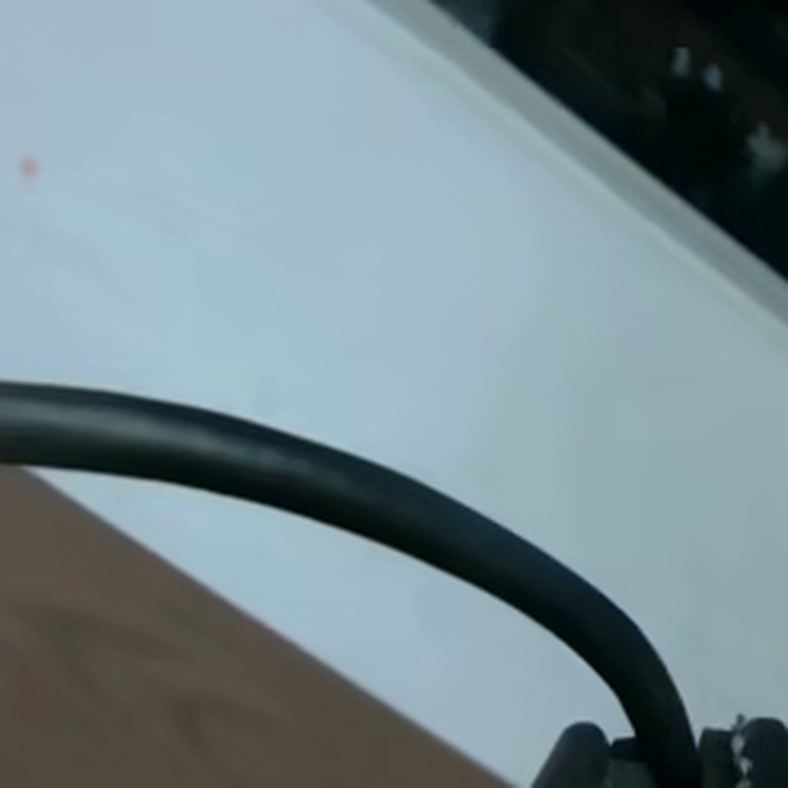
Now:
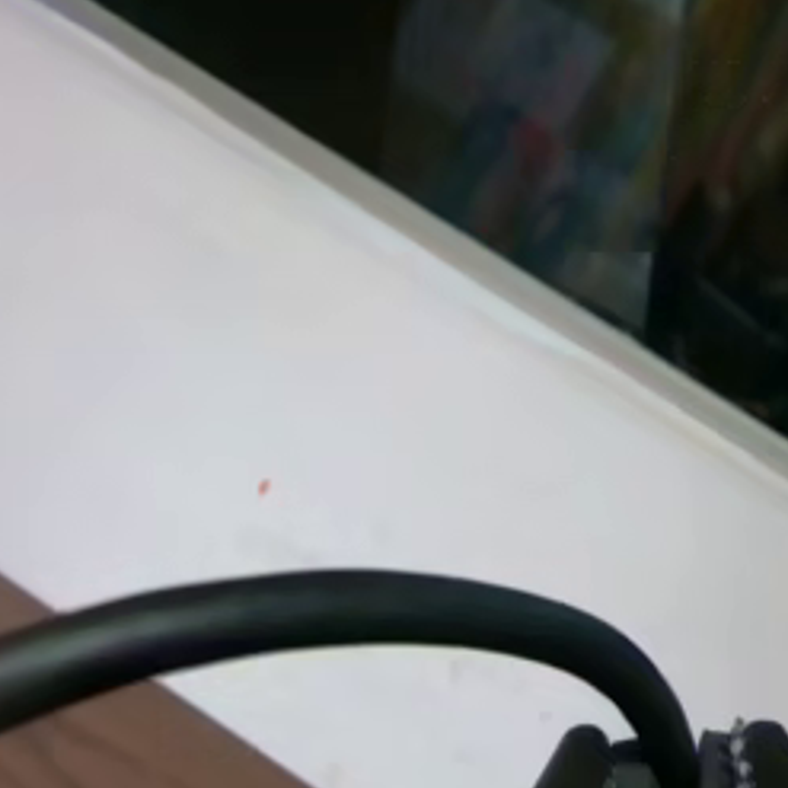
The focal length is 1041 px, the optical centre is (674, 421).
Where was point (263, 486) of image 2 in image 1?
[26, 165]
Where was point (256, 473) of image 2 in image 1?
[17, 150]
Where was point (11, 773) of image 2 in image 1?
out of view
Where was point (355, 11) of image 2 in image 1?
out of view
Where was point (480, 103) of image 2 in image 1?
out of view
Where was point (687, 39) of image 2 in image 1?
out of view
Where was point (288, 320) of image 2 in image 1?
out of view
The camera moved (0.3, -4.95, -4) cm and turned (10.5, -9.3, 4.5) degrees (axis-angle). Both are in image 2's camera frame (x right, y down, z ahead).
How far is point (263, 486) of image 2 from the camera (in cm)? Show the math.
In image 1: (26, 165)
Lens distortion: too large to triangulate
Depth by eye ≈ 70.4 cm
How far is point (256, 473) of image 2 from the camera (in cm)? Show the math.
In image 1: (17, 150)
Lens distortion: too large to triangulate
Depth by eye ≈ 70.5 cm
